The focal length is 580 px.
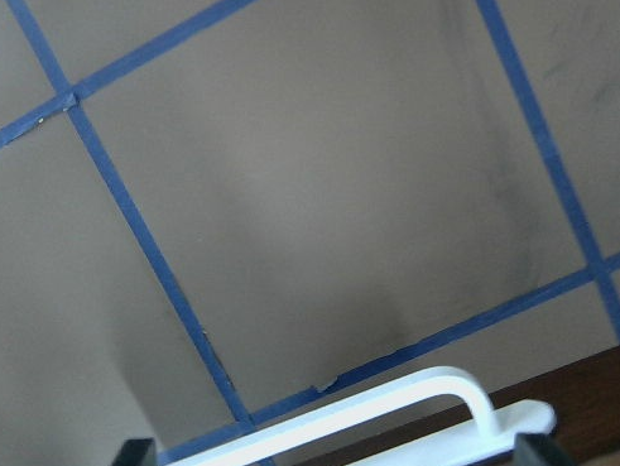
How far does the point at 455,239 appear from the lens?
366mm

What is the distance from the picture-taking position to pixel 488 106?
1.145 feet

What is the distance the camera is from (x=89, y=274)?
15.02 inches

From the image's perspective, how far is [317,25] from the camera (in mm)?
343

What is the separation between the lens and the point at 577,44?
13.38 inches

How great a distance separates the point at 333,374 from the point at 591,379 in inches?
6.84

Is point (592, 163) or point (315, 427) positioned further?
point (592, 163)

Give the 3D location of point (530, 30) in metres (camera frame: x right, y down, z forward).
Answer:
(0.127, -0.117, 0.339)

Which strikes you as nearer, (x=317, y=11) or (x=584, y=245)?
(x=317, y=11)

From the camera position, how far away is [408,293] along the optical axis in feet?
1.230

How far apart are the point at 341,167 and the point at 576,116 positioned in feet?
0.463

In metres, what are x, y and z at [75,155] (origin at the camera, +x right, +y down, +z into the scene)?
(-0.149, -0.049, 0.365)

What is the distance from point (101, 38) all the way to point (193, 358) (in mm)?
212

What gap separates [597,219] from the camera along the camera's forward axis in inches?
14.18

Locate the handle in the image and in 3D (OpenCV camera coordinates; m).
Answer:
[356,407], at (0.019, 0.070, 0.236)

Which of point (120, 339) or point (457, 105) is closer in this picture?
point (457, 105)

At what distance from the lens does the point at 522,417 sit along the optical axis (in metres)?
0.235
